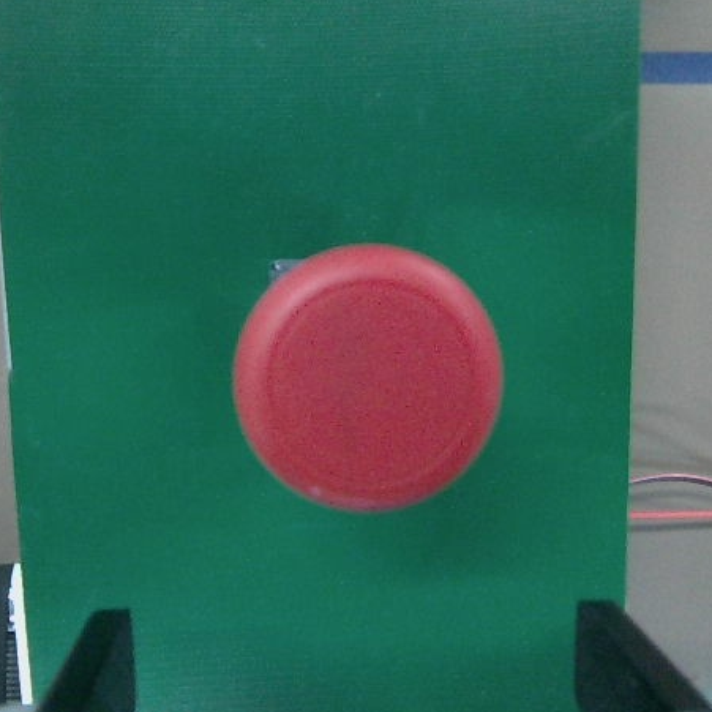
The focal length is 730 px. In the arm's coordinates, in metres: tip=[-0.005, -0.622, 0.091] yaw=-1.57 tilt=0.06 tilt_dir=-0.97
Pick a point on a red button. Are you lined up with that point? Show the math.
Red button: at (371, 363)
Spot straight below the gripper: (339, 585)
Error right in the picture ≈ 0.002 m
Error up in the picture ≈ 0.058 m
Picture right, in the arm's axes = (cos(yaw), sin(yaw)) = (cos(-1.57), sin(-1.57)) = (0.001, -1.000)
Picture up, in the arm's axes = (-sin(yaw), cos(yaw)) = (1.000, 0.001)
Move = error right * picture right + error up * picture up = 0.002 * (0.001, -1.000) + 0.058 * (1.000, 0.001) = (0.058, -0.002) m
Goal = tip + move = (-0.005, -0.622) + (0.058, -0.002) = (0.053, -0.624) m
Distance to move = sqrt(0.058^2 + (-0.002)^2) = 0.058 m
Lined up (within 0.02 m)? 0.058 >= 0.02, so no
